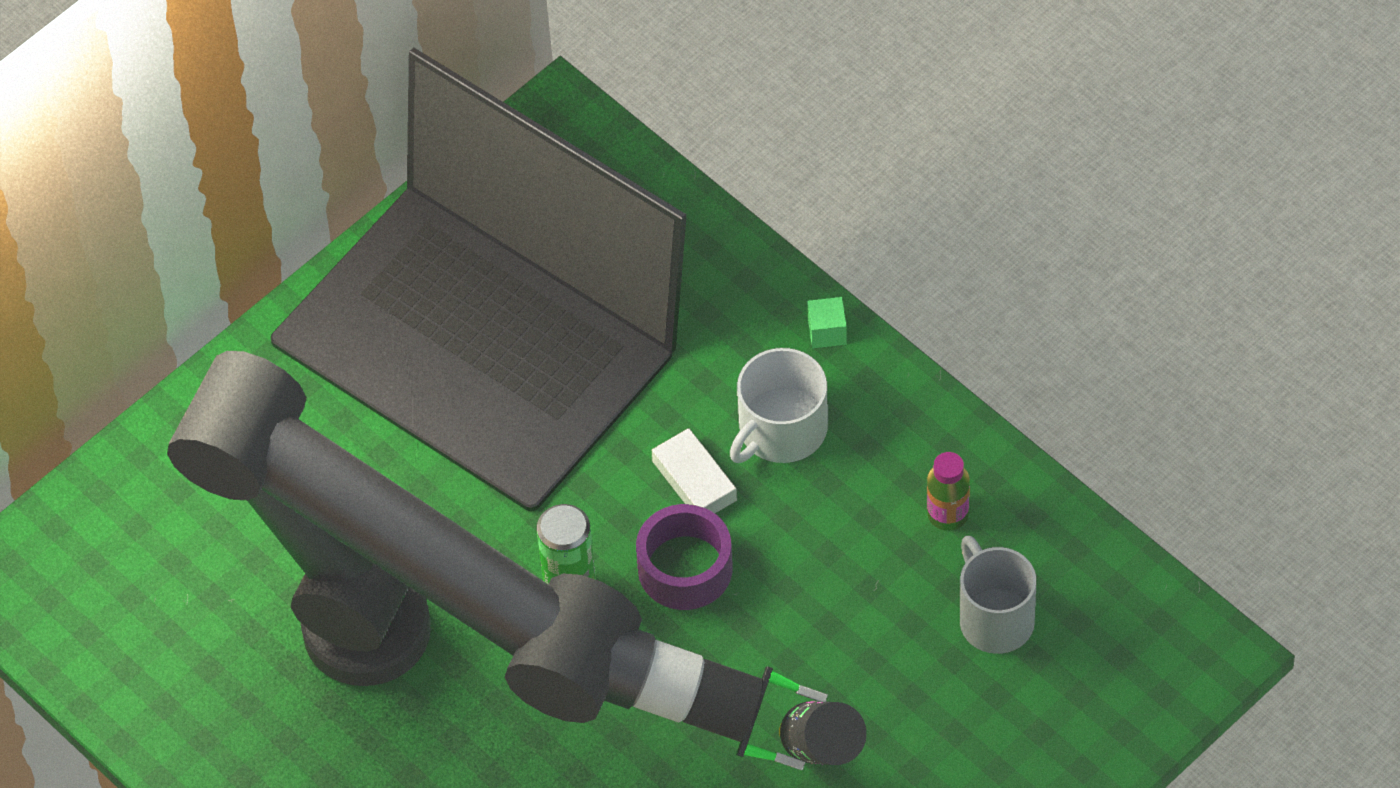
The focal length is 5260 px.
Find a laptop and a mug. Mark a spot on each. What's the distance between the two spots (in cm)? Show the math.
Laptop: at (498, 293), depth ≈ 551.2 cm
Mug: at (996, 597), depth ≈ 530.9 cm
Gap across the image ≈ 59.7 cm
Depth gap = 551.2 - 530.9 = 20.3 cm
Total distance = √(gap across the image² + depth gap²) = √(59.7² + 20.3²) = 63.1 cm
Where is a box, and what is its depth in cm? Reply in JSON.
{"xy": [693, 472], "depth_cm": 537.4}
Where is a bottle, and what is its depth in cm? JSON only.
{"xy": [948, 492], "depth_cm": 529.7}
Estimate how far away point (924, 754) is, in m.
5.222
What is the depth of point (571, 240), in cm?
545.0
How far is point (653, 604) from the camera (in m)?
5.323
